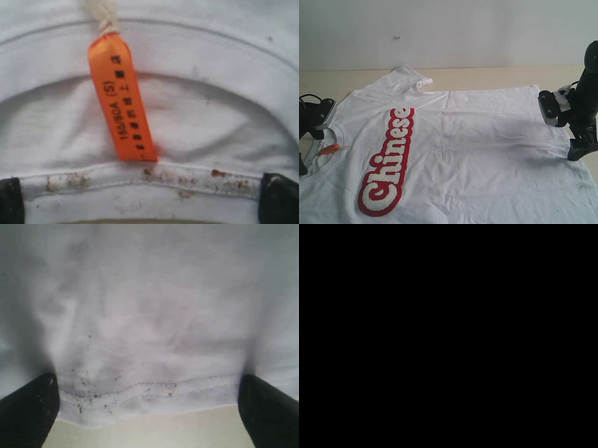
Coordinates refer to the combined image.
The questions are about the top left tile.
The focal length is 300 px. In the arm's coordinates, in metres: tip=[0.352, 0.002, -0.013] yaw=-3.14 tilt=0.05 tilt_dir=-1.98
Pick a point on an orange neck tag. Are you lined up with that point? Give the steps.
Orange neck tag: pixel (122, 96)
Going straight down, the gripper lands at: (140, 196)
Gap right in the image ~ -0.007 m
Gap up in the image ~ 0.044 m
Image right, in the arm's axes = (cos(yaw), sin(yaw)) = (cos(-3.14), sin(-3.14)) = (-1.000, -0.002)
Image up, in the arm's axes = (-sin(yaw), cos(yaw)) = (0.002, -1.000)
Move = gap right * image right + gap up * image up = -0.007 * (-1.000, -0.002) + 0.044 * (0.002, -1.000) = (0.007, -0.044) m
New position = tip + move = (0.352, 0.002) + (0.007, -0.044) = (0.359, -0.042) m
Length of the move = sqrt(0.007**2 + (-0.044)**2) = 0.045 m
Lined up (within 0.02 m)? 0.045 >= 0.02, so no
